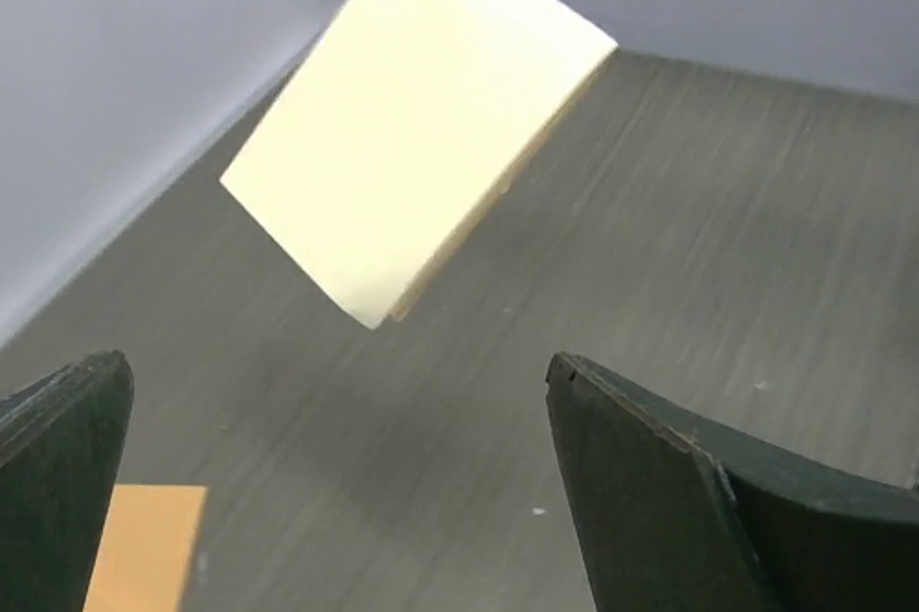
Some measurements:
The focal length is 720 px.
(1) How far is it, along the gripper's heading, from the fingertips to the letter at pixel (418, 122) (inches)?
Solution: roughly 4.8 in
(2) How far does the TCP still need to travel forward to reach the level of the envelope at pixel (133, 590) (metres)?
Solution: roughly 0.075 m
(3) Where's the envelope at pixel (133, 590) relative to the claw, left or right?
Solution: left
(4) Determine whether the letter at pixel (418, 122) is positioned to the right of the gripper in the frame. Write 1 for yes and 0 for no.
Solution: 1
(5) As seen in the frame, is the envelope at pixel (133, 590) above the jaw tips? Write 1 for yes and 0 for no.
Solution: 0
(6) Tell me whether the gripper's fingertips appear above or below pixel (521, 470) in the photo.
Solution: above
